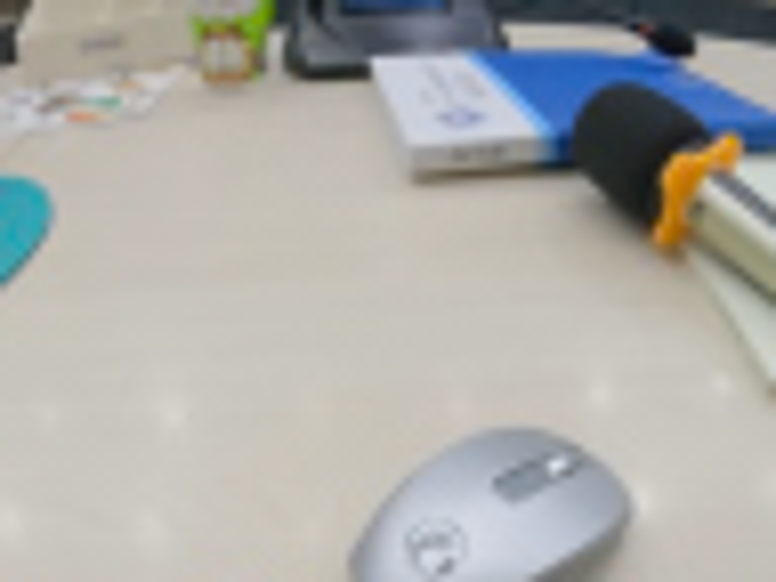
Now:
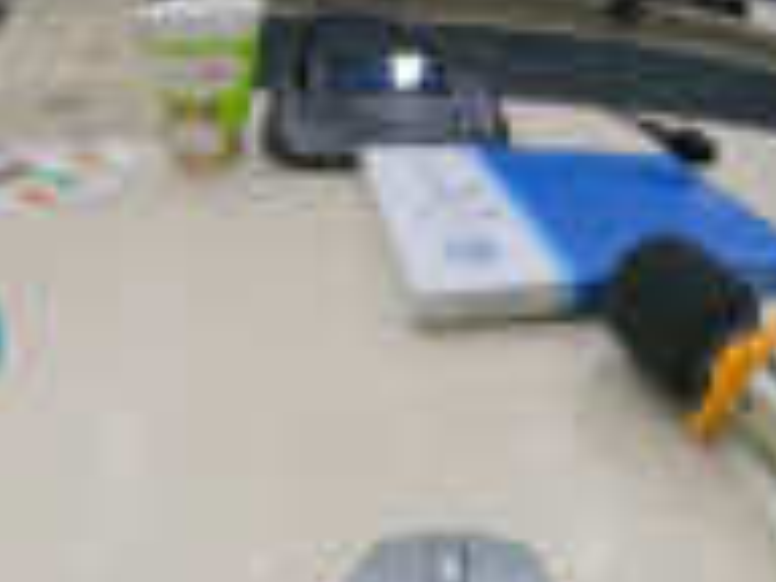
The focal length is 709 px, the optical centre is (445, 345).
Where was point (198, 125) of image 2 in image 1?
[223, 43]
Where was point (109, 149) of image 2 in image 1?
[145, 79]
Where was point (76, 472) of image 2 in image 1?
[115, 293]
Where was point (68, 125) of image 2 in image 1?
[108, 62]
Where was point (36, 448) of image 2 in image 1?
[81, 281]
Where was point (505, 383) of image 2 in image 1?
[488, 217]
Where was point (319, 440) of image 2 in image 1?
[322, 258]
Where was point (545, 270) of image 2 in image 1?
[525, 128]
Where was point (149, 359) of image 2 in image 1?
[181, 214]
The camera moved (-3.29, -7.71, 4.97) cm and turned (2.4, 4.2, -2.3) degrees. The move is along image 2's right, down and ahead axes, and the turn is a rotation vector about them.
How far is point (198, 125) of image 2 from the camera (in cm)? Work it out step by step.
Match in image 1: (223, 43)
Lens distortion: too large to triangulate
Depth ~ 48.4 cm
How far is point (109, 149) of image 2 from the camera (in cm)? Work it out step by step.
Match in image 1: (145, 79)
Lens distortion: too large to triangulate
Depth ~ 55.3 cm
